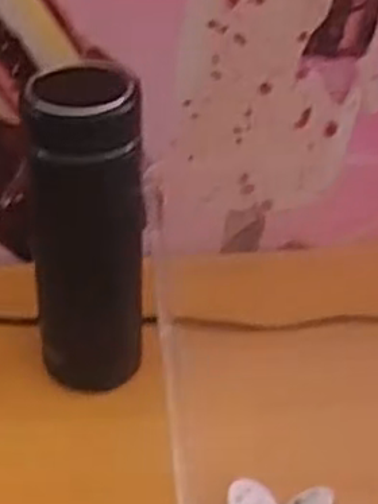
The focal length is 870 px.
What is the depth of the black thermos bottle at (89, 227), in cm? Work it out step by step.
Edge pixels: (81, 63), (87, 391)
Actual span ≈ 20.0 cm
Apparent span = √((87 - 81)² + (391 - 63)²) = 328 px
Distance from the camera = focal length × actual span / apparent span = 870 × 20.0 / 328 = 53.0 cm
